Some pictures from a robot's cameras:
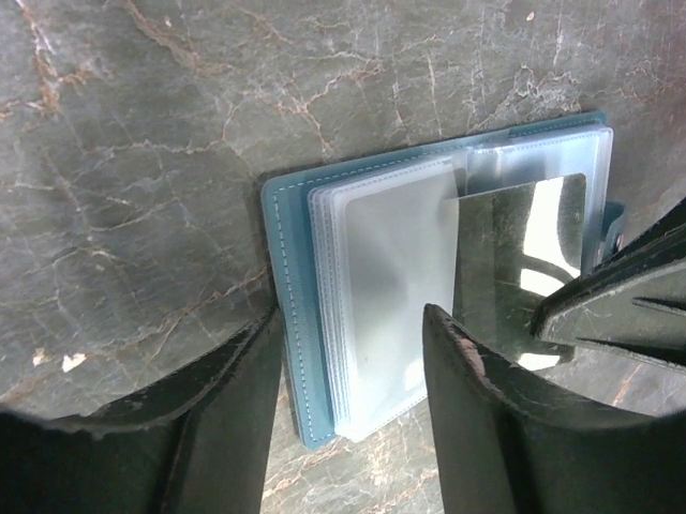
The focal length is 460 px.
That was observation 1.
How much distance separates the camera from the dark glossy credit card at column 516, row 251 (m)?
0.180 metres

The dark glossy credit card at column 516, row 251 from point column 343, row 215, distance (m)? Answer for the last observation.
0.082 metres

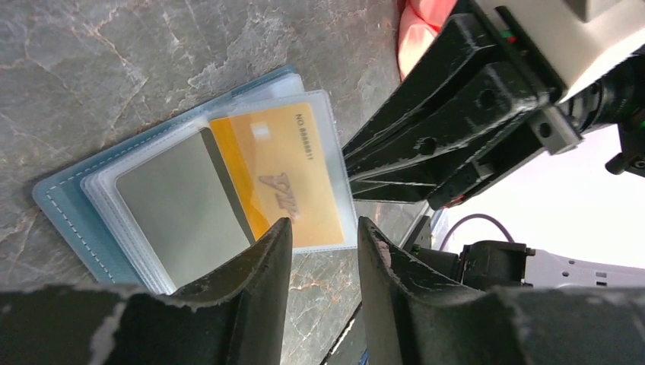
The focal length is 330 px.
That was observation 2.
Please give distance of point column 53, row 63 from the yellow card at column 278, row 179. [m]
0.097 metres

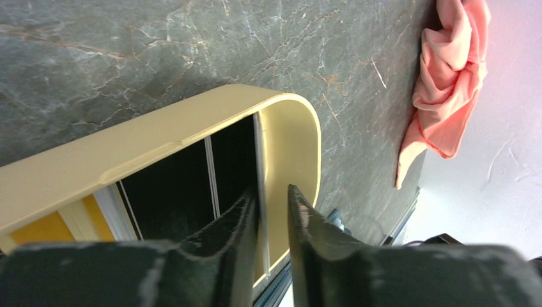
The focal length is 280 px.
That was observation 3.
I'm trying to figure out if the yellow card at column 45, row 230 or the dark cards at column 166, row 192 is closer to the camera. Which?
the yellow card

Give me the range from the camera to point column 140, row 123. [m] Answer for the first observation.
0.116 metres

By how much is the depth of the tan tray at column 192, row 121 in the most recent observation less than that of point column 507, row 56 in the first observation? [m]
0.064 metres

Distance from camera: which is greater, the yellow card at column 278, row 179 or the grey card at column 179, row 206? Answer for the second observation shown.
the yellow card

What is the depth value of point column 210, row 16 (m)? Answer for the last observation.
0.131 metres

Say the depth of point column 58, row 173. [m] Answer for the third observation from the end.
0.111 metres

